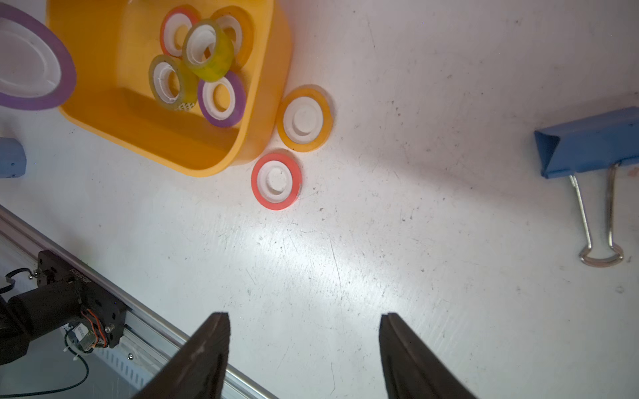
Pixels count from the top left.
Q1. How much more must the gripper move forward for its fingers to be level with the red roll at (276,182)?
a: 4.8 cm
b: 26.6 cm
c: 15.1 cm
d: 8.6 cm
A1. c: 15.1 cm

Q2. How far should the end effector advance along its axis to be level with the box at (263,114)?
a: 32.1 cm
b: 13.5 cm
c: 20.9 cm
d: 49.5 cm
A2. b: 13.5 cm

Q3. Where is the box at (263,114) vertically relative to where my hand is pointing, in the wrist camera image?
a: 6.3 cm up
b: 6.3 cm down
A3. a: 6.3 cm up

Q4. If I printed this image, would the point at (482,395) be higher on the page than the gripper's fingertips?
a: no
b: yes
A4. a: no

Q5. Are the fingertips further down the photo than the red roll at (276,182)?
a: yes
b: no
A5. a: yes

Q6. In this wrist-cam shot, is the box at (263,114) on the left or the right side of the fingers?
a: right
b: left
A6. b: left

